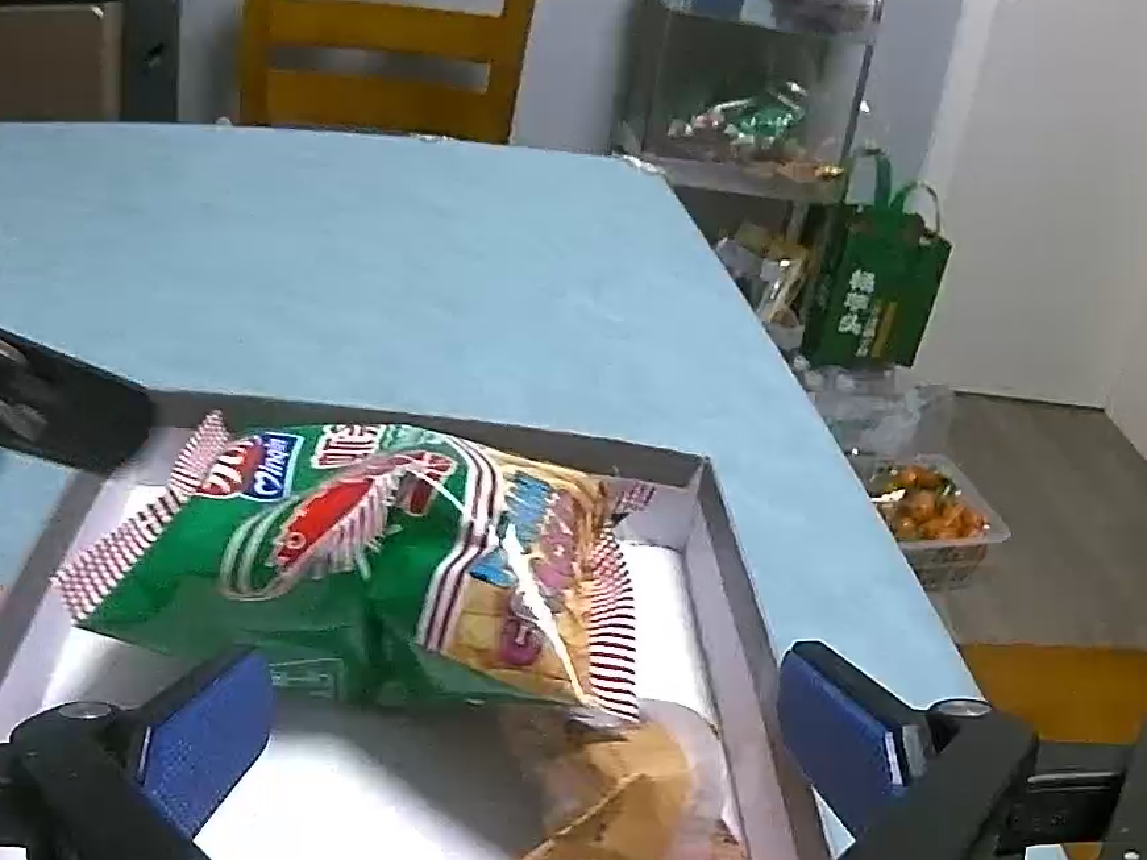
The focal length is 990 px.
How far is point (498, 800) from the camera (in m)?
0.239
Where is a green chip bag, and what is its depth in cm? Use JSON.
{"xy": [393, 564], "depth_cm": 22.5}
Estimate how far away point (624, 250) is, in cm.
58.2
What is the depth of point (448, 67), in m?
1.486
